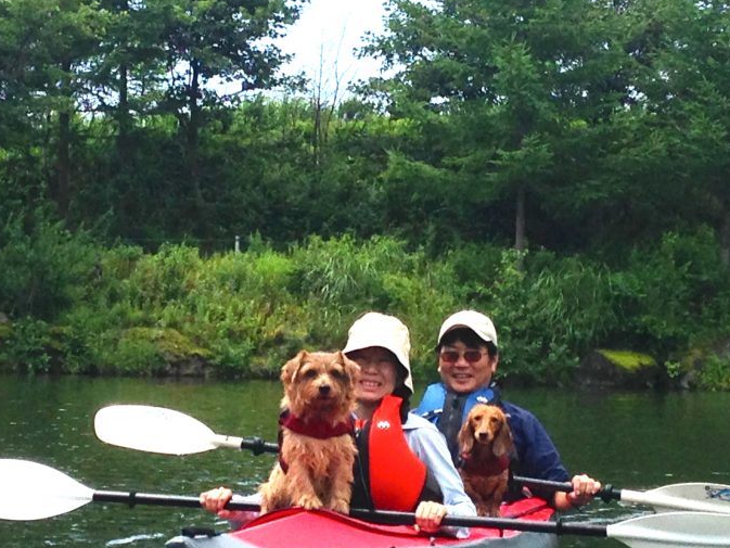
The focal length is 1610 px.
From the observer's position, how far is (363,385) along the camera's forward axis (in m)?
9.14

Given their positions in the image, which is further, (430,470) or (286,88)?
(286,88)

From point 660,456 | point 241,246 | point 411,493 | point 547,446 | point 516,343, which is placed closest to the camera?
point 411,493

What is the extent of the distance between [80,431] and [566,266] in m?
17.6

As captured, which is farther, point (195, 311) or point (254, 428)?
point (195, 311)

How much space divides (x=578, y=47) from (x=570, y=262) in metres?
4.60

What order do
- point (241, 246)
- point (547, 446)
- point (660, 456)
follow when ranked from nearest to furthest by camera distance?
point (547, 446) → point (660, 456) → point (241, 246)

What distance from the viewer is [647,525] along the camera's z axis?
10.0m

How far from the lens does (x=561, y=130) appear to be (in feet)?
114

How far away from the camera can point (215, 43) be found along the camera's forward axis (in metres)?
37.6

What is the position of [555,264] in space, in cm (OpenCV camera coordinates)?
(412, -21, 3497)

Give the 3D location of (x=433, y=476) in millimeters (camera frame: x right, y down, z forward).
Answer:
(403, 1195, 9475)

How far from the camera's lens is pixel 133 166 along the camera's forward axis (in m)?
38.6

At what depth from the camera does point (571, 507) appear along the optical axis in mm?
10869

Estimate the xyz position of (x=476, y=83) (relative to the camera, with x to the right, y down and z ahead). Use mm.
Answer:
(2461, -4201, 35864)

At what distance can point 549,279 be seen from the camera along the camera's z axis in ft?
110

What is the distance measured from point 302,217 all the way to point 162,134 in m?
4.00

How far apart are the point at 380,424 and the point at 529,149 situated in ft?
81.9

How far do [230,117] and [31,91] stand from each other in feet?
21.0

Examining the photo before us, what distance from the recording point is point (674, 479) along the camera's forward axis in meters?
15.5

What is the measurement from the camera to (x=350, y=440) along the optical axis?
350 inches

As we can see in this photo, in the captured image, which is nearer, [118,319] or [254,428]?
[254,428]

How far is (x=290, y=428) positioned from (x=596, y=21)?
27918mm
